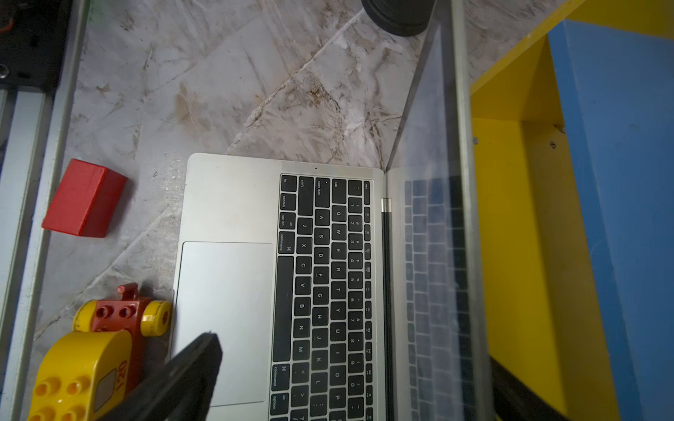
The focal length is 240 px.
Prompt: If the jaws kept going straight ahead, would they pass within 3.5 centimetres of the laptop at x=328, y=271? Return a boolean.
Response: False

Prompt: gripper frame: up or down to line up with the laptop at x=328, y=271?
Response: down

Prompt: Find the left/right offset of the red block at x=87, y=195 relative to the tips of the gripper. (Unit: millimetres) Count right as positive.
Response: -211

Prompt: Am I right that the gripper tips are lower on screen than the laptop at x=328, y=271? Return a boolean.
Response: True

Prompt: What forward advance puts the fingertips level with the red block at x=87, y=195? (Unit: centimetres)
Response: 12.0

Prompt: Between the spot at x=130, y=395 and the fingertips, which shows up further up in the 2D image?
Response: The fingertips

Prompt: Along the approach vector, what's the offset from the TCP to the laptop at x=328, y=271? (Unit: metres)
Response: 0.135

